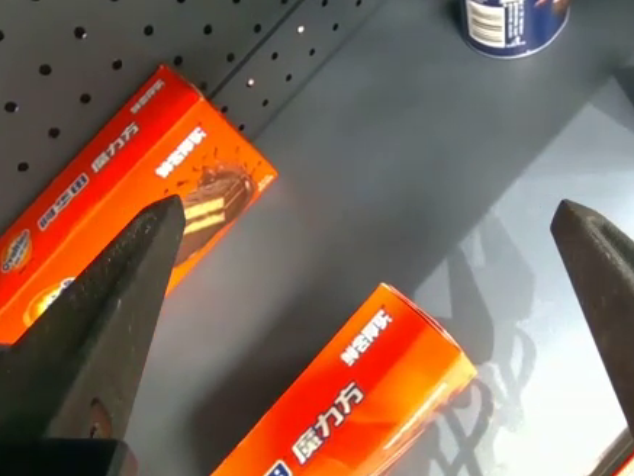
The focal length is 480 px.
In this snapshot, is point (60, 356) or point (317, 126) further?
point (317, 126)

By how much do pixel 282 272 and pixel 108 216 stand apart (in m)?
0.108

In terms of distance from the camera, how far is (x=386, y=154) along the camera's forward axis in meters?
0.312

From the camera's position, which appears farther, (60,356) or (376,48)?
(376,48)

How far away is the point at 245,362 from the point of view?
299 millimetres

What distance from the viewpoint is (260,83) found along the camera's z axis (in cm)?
32.6

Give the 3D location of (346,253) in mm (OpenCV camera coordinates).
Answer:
(18, 8, 298)

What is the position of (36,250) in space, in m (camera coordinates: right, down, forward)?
(-0.146, 0.006, 0.254)

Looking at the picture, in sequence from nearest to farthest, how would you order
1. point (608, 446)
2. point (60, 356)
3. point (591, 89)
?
point (60, 356)
point (608, 446)
point (591, 89)

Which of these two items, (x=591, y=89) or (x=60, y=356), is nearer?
(x=60, y=356)

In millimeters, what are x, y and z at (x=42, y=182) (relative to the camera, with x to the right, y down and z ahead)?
(-153, -31, 270)

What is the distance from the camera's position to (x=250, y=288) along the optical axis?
31.5 cm

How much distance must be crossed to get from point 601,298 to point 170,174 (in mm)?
224

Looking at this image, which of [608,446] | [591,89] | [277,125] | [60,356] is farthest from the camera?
[277,125]

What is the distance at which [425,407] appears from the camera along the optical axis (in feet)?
0.540

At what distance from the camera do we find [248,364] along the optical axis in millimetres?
297

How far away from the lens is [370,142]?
12.57 inches

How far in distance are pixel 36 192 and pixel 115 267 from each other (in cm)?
21.2

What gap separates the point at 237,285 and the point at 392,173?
0.125 meters

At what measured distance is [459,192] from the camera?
28.5cm

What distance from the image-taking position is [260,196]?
33.6 centimetres

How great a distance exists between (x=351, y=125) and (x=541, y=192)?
0.131 m

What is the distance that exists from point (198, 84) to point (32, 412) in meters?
0.260
